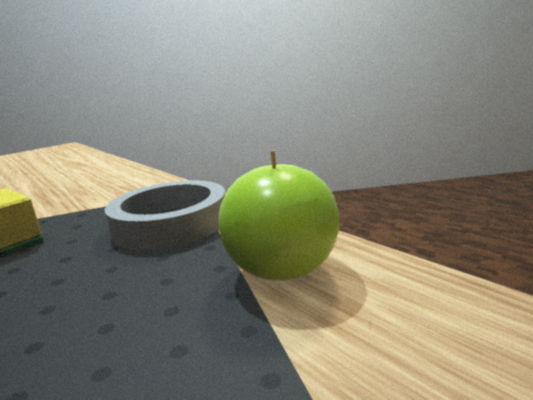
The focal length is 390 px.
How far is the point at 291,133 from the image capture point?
272.9cm

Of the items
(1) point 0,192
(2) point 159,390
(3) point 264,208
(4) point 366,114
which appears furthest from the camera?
(4) point 366,114

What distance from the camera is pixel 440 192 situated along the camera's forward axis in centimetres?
267.5

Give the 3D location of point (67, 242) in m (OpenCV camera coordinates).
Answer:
(-0.164, 0.035, 0.320)

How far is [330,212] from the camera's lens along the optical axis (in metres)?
0.21

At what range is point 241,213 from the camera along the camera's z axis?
0.680 ft

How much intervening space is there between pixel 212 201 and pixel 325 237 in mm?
128

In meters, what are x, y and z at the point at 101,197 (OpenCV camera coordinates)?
(-0.186, -0.003, 0.436)

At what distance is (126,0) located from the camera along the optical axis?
2.39 m

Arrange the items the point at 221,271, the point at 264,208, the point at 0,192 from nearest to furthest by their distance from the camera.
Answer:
the point at 264,208 → the point at 221,271 → the point at 0,192

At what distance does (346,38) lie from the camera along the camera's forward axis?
8.352ft

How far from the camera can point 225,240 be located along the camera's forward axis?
22.0 cm

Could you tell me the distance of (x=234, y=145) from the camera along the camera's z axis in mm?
2730

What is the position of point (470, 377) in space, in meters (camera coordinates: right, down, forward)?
(0.081, 0.071, 0.154)

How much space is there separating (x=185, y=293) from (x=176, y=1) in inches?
101.80

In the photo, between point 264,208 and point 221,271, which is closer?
point 264,208

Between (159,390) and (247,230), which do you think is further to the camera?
(247,230)

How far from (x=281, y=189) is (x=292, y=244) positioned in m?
0.03

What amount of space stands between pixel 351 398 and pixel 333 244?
0.291 ft

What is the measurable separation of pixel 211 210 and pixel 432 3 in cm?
278.5

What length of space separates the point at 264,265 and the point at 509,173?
326.7 cm

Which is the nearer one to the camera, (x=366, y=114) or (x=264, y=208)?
(x=264, y=208)

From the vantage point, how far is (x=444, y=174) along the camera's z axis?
9.528 ft
